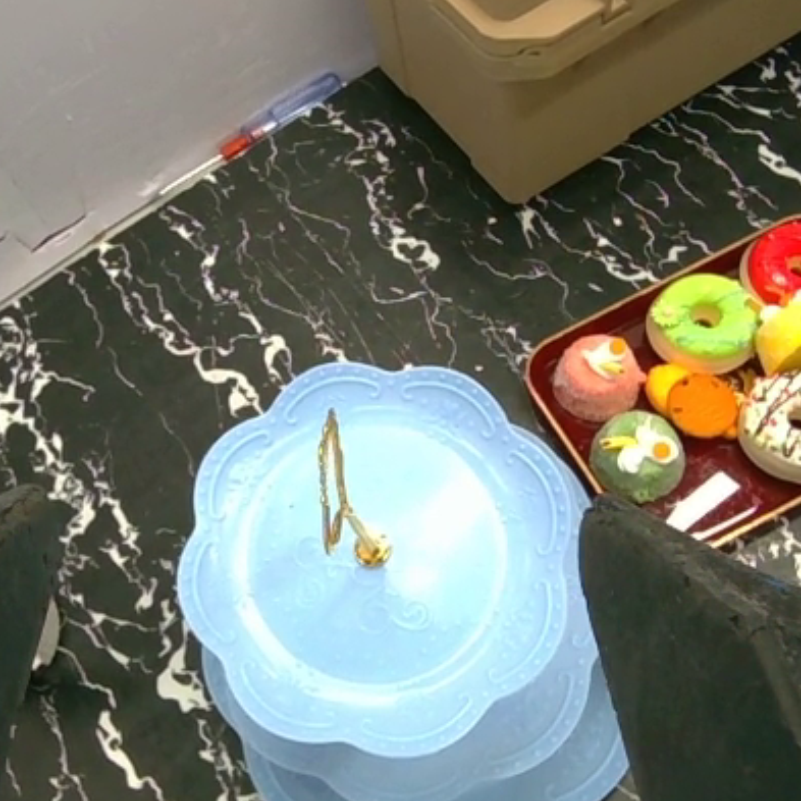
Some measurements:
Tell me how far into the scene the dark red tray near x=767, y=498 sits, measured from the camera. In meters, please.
0.531
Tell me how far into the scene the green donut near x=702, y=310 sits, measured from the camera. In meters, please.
0.572
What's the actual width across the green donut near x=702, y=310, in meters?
0.062
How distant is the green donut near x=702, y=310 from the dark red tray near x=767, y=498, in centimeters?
12.7
